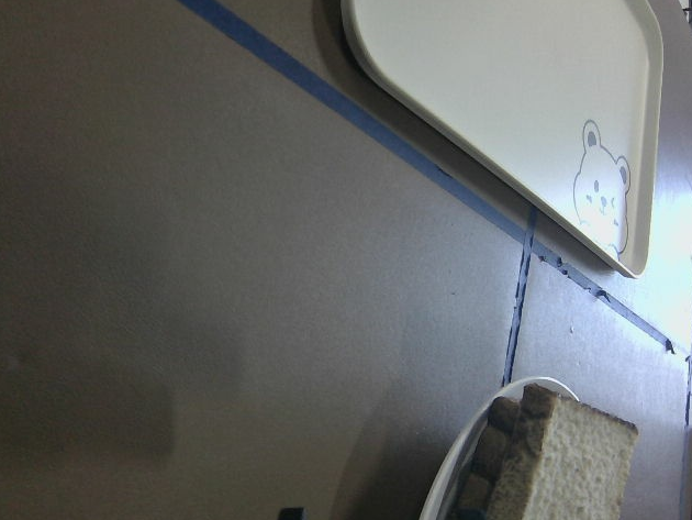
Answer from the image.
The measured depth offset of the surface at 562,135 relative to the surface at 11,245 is 22.5 cm.
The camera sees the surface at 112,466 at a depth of 16.2 cm.
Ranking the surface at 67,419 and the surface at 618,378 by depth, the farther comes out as the surface at 618,378.
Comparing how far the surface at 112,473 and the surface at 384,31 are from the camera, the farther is the surface at 384,31.
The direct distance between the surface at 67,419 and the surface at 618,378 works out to 42.6 cm.
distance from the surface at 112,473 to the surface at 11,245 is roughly 7.7 cm
